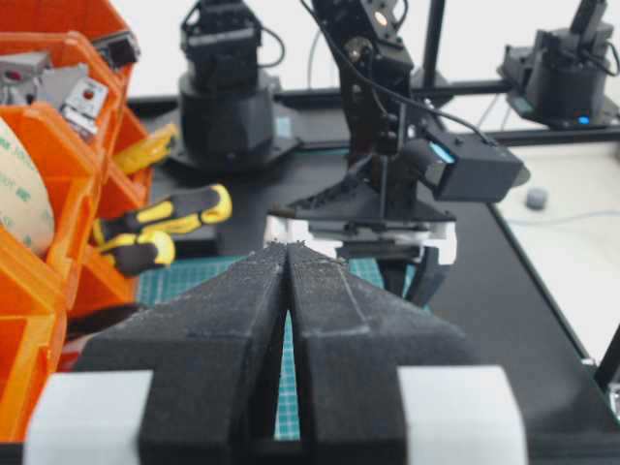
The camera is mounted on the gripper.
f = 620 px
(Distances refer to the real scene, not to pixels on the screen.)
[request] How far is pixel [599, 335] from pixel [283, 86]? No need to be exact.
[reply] 1.02 m
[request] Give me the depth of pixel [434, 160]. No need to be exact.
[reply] 0.38 m
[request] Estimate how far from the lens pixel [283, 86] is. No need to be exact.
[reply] 0.93 m
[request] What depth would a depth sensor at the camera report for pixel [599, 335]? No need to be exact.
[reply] 1.45 m
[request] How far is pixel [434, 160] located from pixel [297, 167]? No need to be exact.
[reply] 0.40 m
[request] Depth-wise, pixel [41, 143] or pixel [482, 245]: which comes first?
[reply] Pixel [41, 143]
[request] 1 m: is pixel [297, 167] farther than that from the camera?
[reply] No
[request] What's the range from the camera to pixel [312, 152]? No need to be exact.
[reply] 0.80 m
